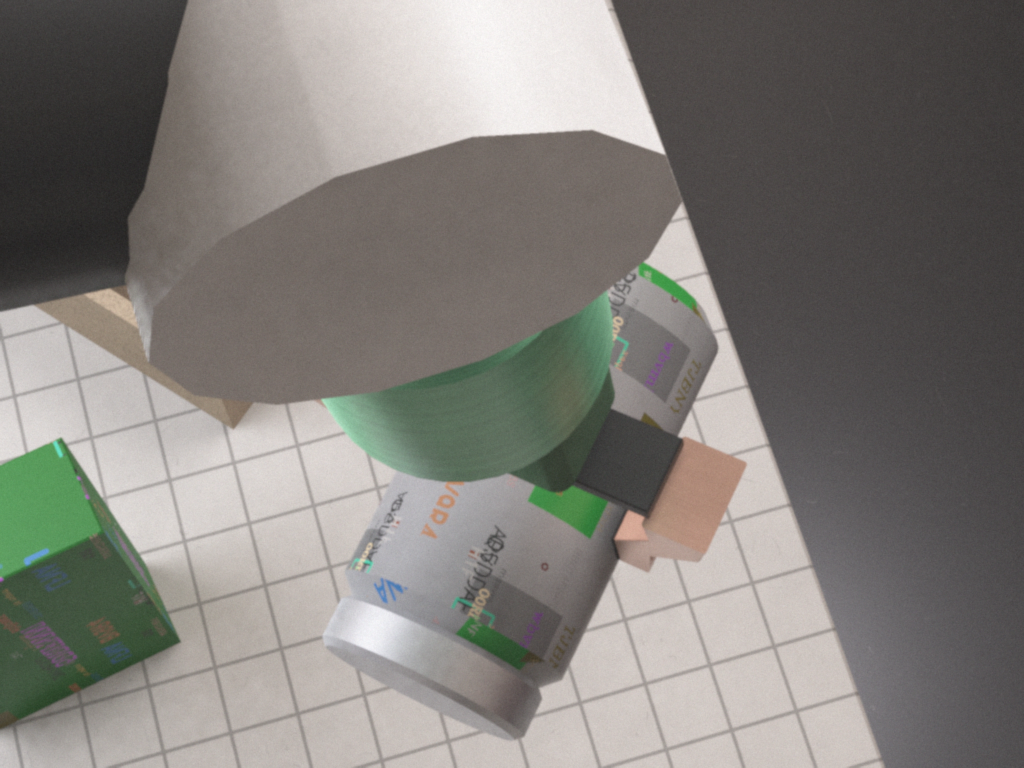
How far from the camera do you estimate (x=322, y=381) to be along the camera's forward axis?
302 millimetres

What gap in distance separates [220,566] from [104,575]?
0.466ft

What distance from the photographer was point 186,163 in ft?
0.824

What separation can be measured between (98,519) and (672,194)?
1.495 ft

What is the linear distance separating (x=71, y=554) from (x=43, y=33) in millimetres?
470

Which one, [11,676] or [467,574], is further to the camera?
[11,676]

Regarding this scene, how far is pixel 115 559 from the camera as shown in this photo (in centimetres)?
72.3

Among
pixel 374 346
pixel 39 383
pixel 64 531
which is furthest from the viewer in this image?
pixel 39 383

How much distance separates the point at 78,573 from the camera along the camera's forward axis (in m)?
0.717

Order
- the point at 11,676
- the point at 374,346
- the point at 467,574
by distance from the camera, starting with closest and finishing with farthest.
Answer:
the point at 374,346
the point at 467,574
the point at 11,676

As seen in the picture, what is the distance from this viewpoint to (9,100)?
0.812 ft

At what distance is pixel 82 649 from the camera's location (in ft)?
2.626

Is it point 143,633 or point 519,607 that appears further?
point 143,633

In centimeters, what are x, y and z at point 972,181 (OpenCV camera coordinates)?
(42.5, -18.7, 177.3)

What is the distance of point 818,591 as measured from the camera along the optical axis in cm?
87.0

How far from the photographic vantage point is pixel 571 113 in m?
0.251

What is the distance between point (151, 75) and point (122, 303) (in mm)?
595

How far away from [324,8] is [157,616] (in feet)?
1.947

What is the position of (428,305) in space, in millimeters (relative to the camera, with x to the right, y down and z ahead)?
(-12, -12, 287)

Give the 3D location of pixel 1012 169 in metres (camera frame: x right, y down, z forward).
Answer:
(0.463, -0.198, 1.777)

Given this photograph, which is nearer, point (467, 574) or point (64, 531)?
point (467, 574)

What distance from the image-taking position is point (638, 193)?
274 millimetres

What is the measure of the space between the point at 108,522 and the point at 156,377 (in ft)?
0.534
